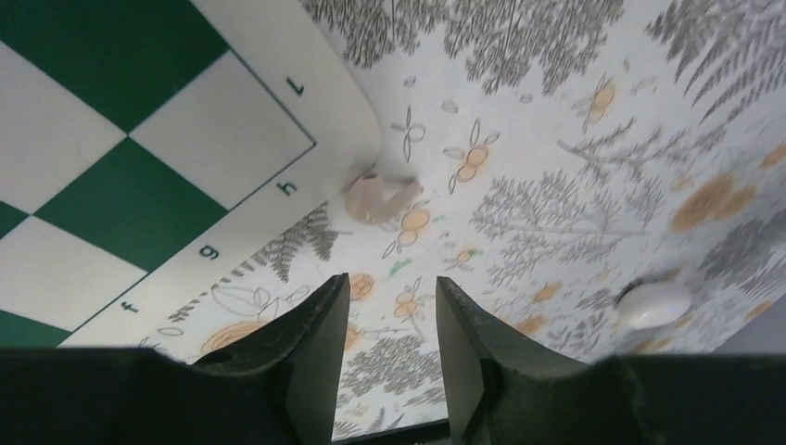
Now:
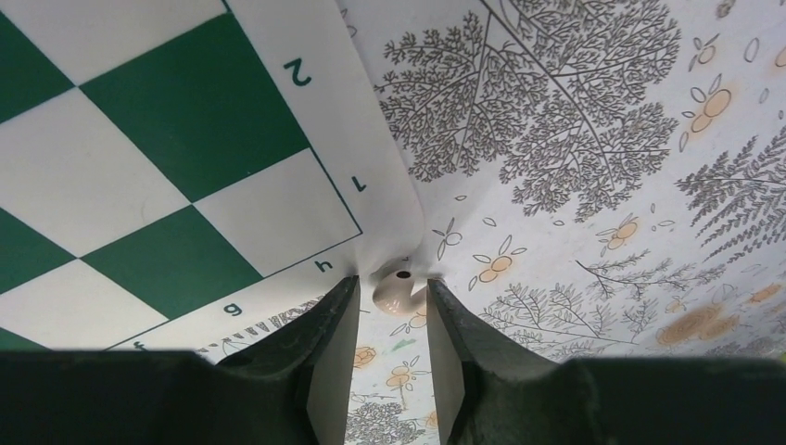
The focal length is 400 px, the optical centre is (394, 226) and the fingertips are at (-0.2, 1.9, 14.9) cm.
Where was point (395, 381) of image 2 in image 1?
[403, 310]
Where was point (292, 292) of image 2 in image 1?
[264, 223]
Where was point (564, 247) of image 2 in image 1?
[539, 127]
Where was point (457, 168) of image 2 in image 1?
[395, 46]
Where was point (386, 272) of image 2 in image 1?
[353, 183]
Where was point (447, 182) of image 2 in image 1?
[389, 65]
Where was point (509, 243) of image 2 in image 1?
[478, 130]
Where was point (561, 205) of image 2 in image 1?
[522, 76]
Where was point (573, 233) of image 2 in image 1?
[545, 109]
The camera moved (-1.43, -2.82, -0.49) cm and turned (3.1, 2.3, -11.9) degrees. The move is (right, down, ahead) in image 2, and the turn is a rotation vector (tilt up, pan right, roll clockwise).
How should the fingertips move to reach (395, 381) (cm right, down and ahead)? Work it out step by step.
Match in image 1: (403, 310)
Lens distortion: small
With the camera's turn undone = (403, 310) rotated by (-3.1, -2.3, 11.9) degrees = (367, 331)
Shift in y = 331 - 381 = -50 px
Pixels from centre = 331 - 226 = 105 px
Depth = (focal length * move down - pixels from centre * move ahead) / shift = (400 * (-2.82) - 105 * (-0.49)) / (-50) = (-1128 - (-51.45)) / (-50) = -1076.55 / (-50) = 21.5 cm
Right of the camera = (x - centre x) * depth / focal length = (395 - 394) * 21.5 / 400 = 0.1 cm
Down from the camera = (y - centre y) * depth / focal length = (381 - 226) * 21.5 / 400 = 8.3 cm
From the fingertips = (right, down, depth) - fingertips = (0.1, 8.3, 21.5) - (-0.2, 1.9, 14.9) = (0.3, 6.4, 6.6) cm
Would the fingertips close on that exact spot? no
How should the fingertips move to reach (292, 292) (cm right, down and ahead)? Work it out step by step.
Match in image 1: (264, 223)
Lens distortion: small
With the camera's turn undone = (264, 223) rotated by (-3.1, -2.3, 11.9) degrees = (247, 216)
Shift in y = 216 - 292 = -76 px
Pixels from centre = 216 - 226 = -10 px
Depth = (focal length * move down - pixels from centre * move ahead) / shift = (400 * (-2.82) - (-10) * (-0.49)) / (-76) = (-1128 - 4.9) / (-76) = -1132.9 / (-76) = 14.9 cm
Right of the camera = (x - centre x) * depth / focal length = (292 - 394) * 14.9 / 400 = -3.8 cm
Down from the camera = (y - centre y) * depth / focal length = (292 - 226) * 14.9 / 400 = 2.5 cm
From the fingertips = (right, down, depth) - fingertips = (-3.8, 2.5, 14.9) - (-0.2, 1.9, 14.9) = (-3.6, 0.6, 0.0) cm
Would the fingertips close on that exact spot? maybe
